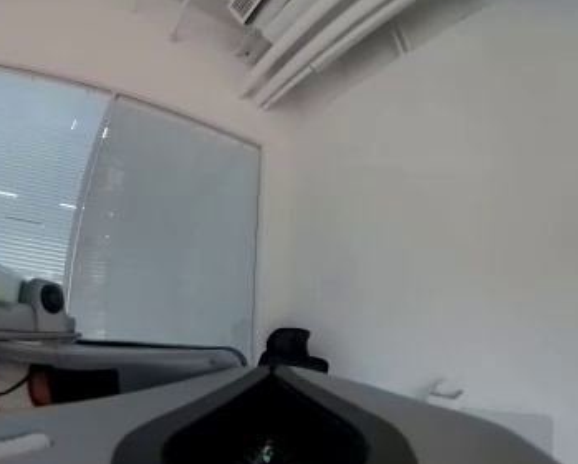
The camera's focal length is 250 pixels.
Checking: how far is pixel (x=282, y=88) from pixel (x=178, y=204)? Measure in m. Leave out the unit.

1.14

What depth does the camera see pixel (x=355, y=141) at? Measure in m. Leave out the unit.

1.52

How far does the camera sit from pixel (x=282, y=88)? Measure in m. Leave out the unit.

1.73

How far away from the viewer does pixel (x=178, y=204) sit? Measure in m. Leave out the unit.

1.37

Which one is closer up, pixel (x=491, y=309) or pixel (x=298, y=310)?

pixel (x=491, y=309)

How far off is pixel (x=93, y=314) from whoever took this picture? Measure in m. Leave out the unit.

0.99

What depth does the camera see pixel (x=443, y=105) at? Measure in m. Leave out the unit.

1.09

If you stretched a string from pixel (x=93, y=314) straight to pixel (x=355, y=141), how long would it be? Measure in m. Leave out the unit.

1.76

